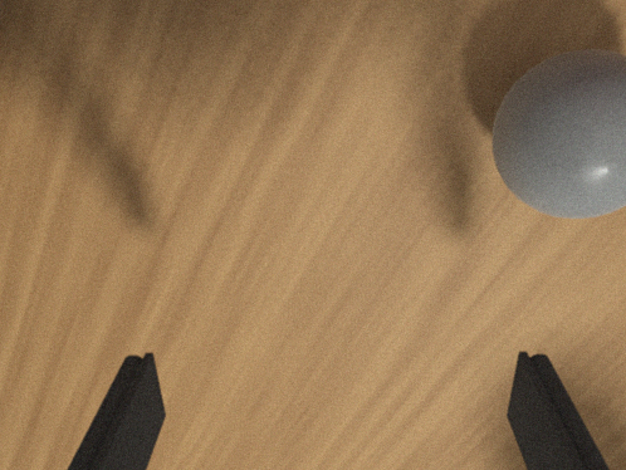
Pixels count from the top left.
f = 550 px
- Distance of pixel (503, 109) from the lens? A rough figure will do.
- It's roughly 11 centimetres from the lens.
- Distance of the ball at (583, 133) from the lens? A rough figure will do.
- It's roughly 10 centimetres from the lens.
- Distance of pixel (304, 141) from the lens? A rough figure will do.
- It's roughly 13 centimetres from the lens.
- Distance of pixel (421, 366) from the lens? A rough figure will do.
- It's roughly 17 centimetres from the lens.
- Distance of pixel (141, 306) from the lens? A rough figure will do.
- It's roughly 16 centimetres from the lens.
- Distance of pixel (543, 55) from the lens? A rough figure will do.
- It's roughly 12 centimetres from the lens.
